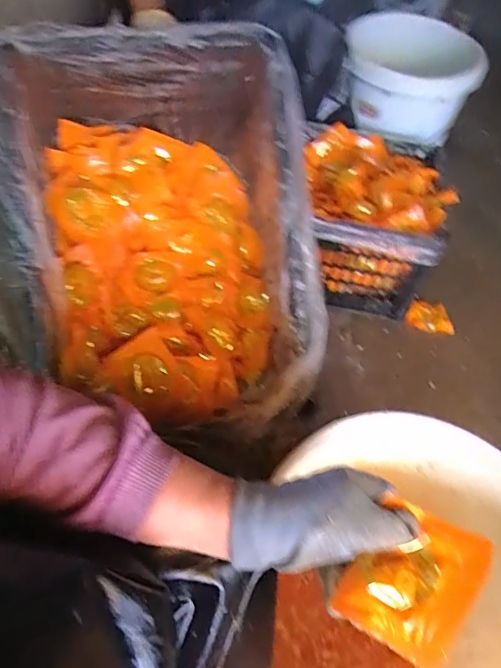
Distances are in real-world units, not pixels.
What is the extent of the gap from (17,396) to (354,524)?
239mm

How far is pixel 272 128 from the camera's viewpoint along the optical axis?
523 mm

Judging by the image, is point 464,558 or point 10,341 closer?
point 464,558

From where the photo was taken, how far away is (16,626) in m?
0.213

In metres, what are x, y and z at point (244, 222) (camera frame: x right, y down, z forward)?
(-0.010, -0.165, 0.671)

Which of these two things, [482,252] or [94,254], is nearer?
[94,254]

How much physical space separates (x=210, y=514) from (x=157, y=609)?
0.062m

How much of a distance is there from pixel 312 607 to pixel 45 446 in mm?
527

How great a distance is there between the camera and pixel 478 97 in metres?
1.927

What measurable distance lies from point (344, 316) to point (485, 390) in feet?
1.069

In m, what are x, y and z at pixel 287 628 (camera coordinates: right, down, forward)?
(0.051, 0.413, 0.635)

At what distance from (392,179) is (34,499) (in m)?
0.843

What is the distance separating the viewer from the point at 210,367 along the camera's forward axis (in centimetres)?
58.0

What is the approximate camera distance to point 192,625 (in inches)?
13.41

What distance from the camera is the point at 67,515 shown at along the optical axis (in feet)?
0.958

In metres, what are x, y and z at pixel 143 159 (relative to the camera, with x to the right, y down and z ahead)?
(-0.152, -0.248, 0.643)

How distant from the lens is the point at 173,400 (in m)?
0.544

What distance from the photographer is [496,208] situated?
1132 mm

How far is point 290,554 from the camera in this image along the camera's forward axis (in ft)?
1.014

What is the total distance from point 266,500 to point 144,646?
108mm

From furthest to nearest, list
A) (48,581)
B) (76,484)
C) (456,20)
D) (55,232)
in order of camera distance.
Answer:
(456,20), (55,232), (76,484), (48,581)

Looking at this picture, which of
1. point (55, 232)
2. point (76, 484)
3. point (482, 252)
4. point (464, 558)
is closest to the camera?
point (76, 484)
